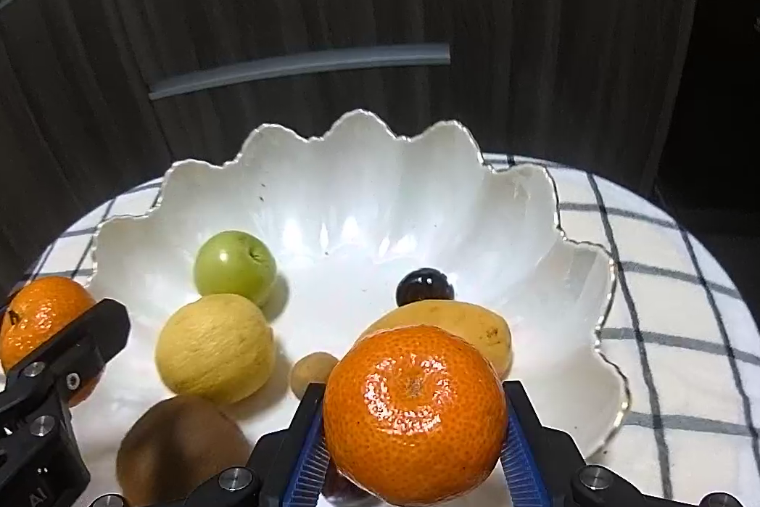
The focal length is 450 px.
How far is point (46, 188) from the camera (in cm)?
81.6
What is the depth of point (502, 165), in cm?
34.4
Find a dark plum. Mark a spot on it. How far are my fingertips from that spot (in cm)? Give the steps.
Where the fingertips would meet: pixel (417, 400), depth ≈ 12.9 cm
Dark plum: pixel (425, 286), depth ≈ 22.3 cm
Forward = object depth − fingertip depth = 22.3 − 12.9 = 9.4 cm
Right of the fingertips ≈ 0.5 cm
Down from the fingertips ≈ -3.2 cm
Distance = √(forward² + right² + down²) = √(9.4² + 0.5² + (-3.2)²) = 9.9 cm
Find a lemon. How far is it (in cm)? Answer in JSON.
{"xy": [215, 350], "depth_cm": 18.2}
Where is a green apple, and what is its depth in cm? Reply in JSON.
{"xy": [234, 267], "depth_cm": 22.1}
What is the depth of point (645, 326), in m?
0.235
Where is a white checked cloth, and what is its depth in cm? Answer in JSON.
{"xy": [682, 328], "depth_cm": 23.0}
